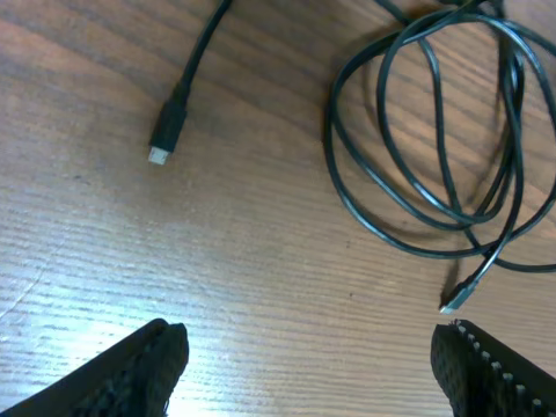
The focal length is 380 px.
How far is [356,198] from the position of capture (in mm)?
205

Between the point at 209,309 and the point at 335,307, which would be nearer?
the point at 209,309

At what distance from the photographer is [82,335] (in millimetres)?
170

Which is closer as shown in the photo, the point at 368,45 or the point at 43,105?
the point at 43,105

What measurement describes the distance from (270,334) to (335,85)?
133 mm

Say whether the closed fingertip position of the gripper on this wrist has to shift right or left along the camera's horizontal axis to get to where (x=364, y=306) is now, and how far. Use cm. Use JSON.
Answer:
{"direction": "right", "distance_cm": 4.2}

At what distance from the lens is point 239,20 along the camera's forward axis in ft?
0.590

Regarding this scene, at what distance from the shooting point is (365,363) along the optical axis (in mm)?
215

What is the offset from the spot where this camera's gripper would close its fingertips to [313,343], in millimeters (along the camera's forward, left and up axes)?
(109, -12, -40)

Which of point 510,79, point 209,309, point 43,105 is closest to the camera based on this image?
point 43,105

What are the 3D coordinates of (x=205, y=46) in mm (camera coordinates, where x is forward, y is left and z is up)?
(176, 33, 74)

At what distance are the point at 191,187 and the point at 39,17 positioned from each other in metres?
0.088

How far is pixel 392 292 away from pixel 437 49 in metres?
0.147

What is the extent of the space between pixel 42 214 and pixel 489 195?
24.2 centimetres

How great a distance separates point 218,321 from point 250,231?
47 millimetres

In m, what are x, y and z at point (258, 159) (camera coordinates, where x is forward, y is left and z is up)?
(0.188, 0.009, 0.024)

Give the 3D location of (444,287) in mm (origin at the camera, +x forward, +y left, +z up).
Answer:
(229, -105, -50)

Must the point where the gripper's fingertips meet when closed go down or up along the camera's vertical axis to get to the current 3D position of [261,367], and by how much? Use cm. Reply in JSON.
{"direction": "down", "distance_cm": 4.9}

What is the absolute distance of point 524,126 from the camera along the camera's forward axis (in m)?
0.240

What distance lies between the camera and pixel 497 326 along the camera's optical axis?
24.5 centimetres

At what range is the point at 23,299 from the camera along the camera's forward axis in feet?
0.534

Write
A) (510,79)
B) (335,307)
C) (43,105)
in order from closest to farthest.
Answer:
(43,105), (335,307), (510,79)

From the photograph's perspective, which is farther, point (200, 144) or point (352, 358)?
point (352, 358)

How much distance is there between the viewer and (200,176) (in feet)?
0.591

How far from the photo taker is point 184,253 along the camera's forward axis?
0.592ft

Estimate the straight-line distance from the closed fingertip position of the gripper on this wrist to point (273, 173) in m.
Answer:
0.109

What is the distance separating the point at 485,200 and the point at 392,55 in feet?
0.371
